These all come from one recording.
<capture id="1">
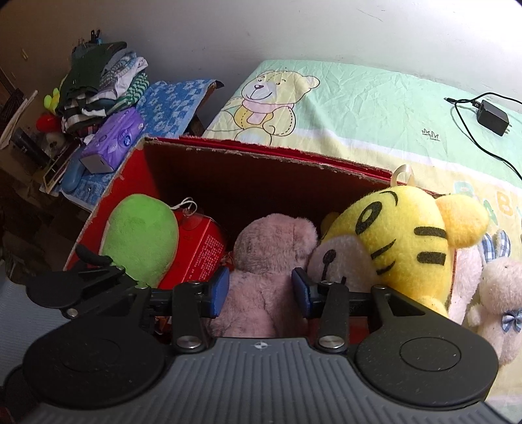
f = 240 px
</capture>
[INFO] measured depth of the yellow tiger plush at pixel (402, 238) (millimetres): 98
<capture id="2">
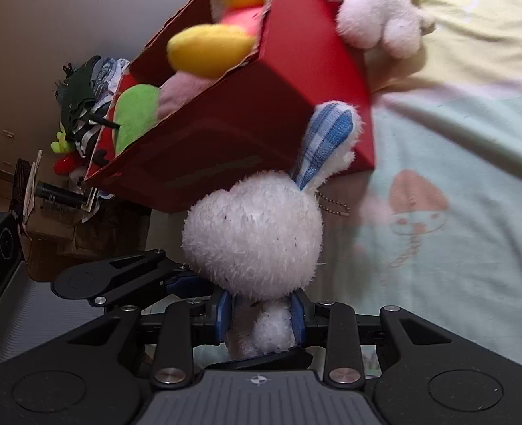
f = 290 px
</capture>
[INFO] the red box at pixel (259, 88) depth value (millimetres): 143
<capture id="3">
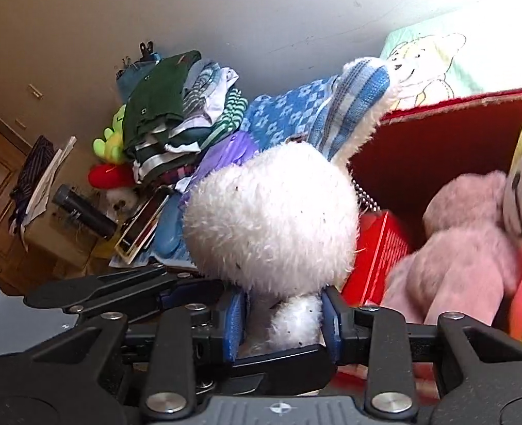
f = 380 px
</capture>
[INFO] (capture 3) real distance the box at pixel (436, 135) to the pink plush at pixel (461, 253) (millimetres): 103
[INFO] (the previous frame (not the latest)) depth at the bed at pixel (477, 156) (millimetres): 154
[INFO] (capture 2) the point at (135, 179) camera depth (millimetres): 276
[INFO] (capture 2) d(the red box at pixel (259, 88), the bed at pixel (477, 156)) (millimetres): 145
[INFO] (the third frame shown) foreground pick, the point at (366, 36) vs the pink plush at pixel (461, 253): pink plush at pixel (461, 253)
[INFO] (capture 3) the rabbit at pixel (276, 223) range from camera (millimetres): 120
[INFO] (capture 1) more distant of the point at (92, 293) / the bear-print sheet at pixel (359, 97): bear-print sheet at pixel (359, 97)
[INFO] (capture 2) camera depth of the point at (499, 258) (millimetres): 131
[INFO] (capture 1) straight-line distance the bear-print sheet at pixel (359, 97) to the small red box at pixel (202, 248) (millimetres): 361
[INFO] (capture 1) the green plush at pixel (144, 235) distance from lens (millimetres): 185
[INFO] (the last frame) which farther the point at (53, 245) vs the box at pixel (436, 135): point at (53, 245)
